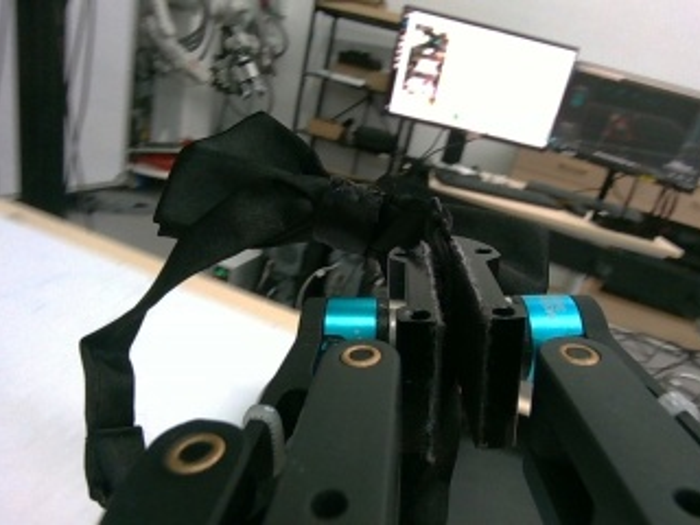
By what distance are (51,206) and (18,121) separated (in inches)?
8.90

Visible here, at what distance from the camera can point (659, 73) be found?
94.98 inches

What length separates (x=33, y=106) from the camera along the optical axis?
4.103 feet

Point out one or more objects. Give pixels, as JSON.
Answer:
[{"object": "bow tie", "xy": [254, 187]}]

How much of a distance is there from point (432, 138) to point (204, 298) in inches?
107.71

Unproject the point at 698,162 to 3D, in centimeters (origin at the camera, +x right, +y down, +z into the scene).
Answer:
(117.4, -33.5, 149.7)

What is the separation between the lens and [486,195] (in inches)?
57.21

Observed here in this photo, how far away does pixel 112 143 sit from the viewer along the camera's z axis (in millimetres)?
2328

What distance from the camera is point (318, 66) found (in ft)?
10.578

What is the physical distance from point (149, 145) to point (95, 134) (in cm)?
57.2

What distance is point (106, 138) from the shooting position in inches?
89.80

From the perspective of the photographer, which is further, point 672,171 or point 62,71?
point 672,171

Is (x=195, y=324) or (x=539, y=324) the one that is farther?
(x=195, y=324)

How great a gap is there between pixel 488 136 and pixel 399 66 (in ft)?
1.302

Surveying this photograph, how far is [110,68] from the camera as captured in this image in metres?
2.166

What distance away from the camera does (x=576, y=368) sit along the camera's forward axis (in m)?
0.064

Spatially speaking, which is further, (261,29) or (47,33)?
(261,29)

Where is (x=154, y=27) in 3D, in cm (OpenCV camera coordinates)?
(-94.9, -115.0, 239.4)
